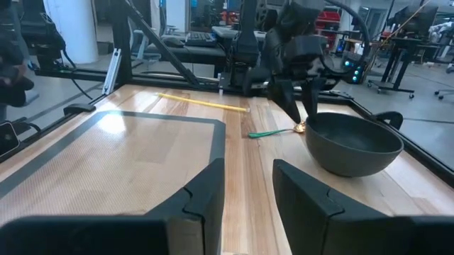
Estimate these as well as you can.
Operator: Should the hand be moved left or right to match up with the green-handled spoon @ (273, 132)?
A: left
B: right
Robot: B
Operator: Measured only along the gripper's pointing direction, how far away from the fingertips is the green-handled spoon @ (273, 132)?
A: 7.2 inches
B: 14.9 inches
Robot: B
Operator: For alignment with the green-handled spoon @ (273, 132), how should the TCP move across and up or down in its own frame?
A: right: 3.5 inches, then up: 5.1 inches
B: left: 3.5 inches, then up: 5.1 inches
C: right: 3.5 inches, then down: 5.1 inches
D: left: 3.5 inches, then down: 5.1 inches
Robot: C
